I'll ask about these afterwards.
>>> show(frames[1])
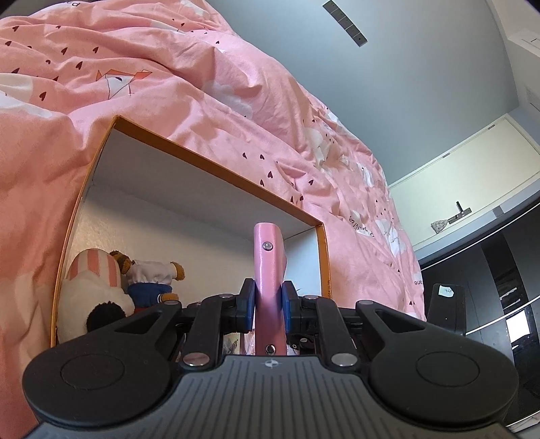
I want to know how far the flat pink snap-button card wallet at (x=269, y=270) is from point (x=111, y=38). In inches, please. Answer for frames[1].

16.0

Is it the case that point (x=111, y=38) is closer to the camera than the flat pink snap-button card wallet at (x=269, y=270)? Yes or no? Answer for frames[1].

No

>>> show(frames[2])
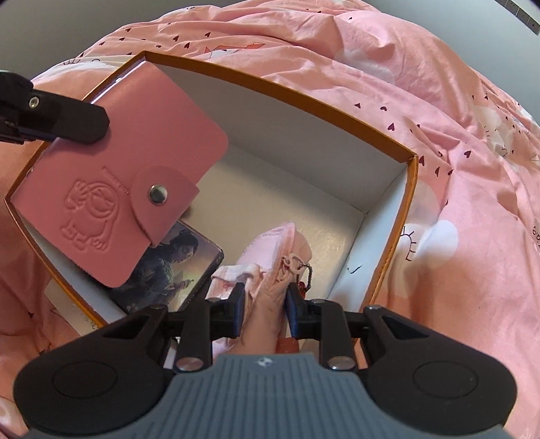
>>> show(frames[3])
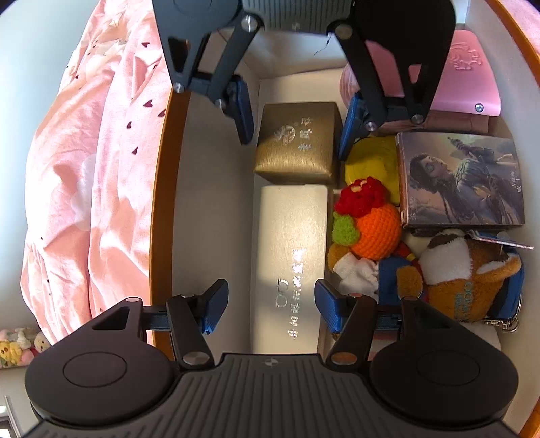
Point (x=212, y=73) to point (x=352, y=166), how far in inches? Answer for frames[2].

5.9

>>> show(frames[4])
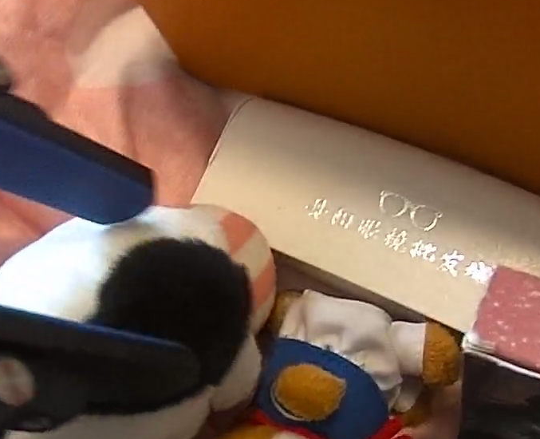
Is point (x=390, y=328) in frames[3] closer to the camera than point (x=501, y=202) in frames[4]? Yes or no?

Yes

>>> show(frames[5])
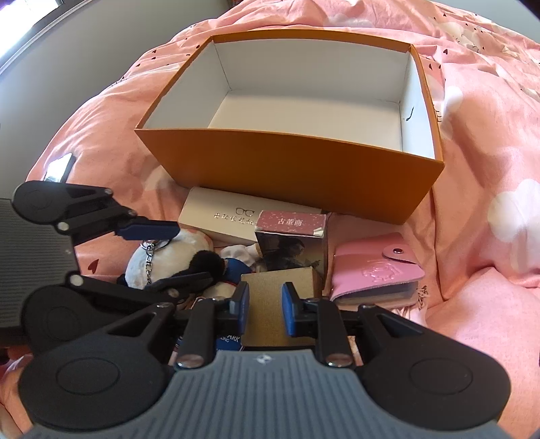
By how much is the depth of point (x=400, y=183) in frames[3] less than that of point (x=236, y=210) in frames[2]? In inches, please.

4.5

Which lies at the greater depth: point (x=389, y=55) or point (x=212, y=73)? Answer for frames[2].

point (x=389, y=55)

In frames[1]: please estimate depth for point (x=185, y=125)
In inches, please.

12.4

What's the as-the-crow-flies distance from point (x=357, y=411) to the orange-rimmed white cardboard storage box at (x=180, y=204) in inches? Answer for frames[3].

4.8

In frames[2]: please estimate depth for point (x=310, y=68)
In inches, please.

13.7

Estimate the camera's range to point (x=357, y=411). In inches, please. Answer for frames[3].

1.6

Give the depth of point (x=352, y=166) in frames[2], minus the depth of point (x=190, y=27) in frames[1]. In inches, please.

-9.2

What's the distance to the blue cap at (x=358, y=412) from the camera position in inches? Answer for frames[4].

5.9

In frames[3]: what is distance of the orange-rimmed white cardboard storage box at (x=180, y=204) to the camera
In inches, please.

5.1

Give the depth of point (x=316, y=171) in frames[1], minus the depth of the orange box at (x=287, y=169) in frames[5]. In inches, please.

12.1

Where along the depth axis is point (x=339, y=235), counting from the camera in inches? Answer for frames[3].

5.9

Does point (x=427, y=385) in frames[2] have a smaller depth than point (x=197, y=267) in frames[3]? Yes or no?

Yes

